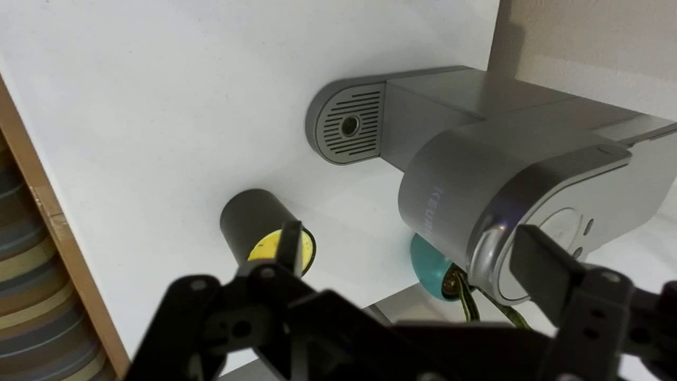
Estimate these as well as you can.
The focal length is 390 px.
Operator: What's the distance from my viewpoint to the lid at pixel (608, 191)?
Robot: approximately 31.1cm
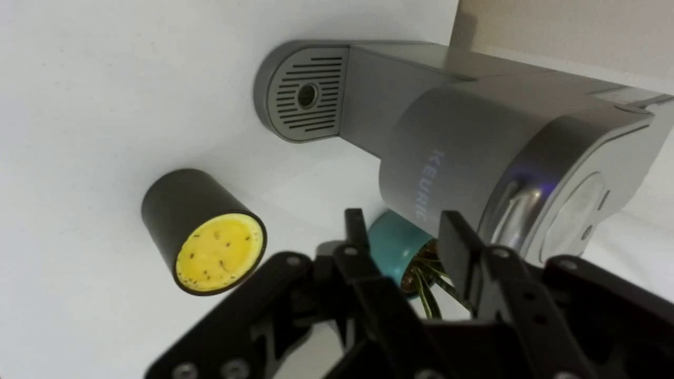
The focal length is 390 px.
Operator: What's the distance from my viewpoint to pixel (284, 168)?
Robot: approximately 47.9cm
